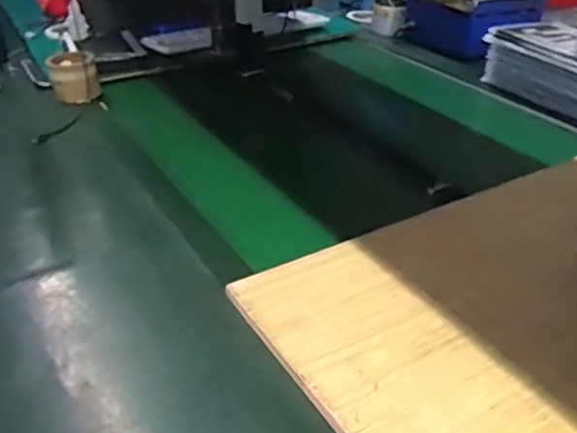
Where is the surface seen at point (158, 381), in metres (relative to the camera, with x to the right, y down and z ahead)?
(-0.125, 0.158, 0.597)

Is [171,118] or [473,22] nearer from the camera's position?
[171,118]

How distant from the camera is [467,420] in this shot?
0.513 m

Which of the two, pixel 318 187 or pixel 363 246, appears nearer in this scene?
pixel 363 246

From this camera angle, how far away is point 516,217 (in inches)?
28.41

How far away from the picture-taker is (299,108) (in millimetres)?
1172

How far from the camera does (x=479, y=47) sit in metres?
1.276

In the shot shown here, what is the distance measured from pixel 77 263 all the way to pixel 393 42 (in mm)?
960

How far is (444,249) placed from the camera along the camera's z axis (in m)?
0.700

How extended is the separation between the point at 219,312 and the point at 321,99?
62.1 centimetres

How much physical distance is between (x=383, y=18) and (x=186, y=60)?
493 mm

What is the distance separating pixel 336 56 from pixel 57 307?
3.306 ft

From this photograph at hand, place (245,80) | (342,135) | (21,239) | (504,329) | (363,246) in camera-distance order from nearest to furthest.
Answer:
1. (504,329)
2. (363,246)
3. (21,239)
4. (342,135)
5. (245,80)

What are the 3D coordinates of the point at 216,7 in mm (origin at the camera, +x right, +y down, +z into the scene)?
(-157, -461, 1366)

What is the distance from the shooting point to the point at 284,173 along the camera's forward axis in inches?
47.89

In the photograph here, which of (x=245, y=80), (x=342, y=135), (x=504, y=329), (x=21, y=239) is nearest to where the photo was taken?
(x=504, y=329)

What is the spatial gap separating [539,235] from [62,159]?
76.5 cm

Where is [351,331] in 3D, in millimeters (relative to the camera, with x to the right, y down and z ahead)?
(62, 113, 611)

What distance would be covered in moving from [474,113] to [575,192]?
509 millimetres

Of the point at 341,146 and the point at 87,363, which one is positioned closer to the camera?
the point at 87,363

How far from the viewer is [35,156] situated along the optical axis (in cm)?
108.0

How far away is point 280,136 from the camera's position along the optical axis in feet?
3.905

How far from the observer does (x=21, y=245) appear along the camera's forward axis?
820mm
